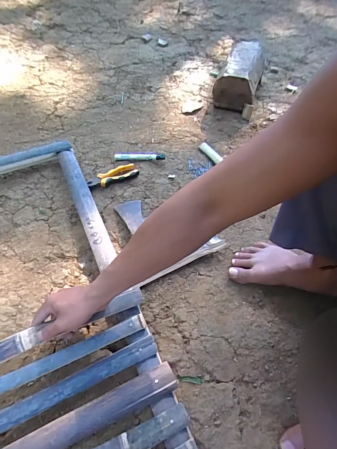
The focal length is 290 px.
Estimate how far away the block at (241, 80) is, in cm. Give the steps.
Edges: (252, 40), (227, 109)
Physical size ≈ 25.6 cm
Size in pixels = √((252 - 227)² + (109 - 40)²) = 73 px
Distance from the camera = focal length × physical size / size in pixels = 290 × 25.6 / 73 = 101.7 cm
